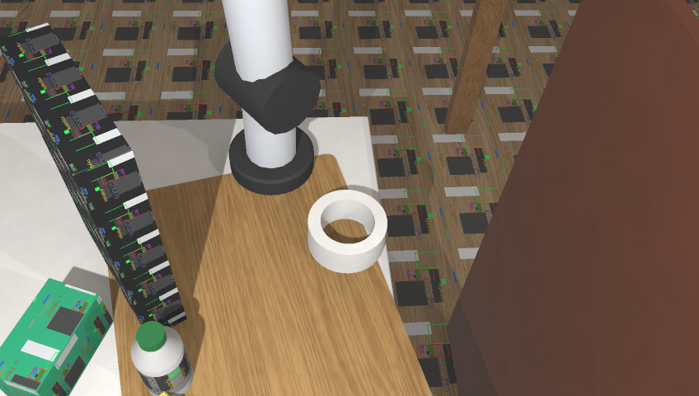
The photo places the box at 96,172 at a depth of 54.1 centimeters.
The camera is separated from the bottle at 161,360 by 67.3 centimeters.
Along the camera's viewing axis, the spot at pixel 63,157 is 53.9 centimeters out.
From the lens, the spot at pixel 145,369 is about 67.5 centimeters away.
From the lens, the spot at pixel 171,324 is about 79.3 centimeters away.
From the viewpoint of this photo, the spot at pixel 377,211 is 87.3 centimeters away.
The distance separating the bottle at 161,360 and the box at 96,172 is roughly 23.9 centimeters.
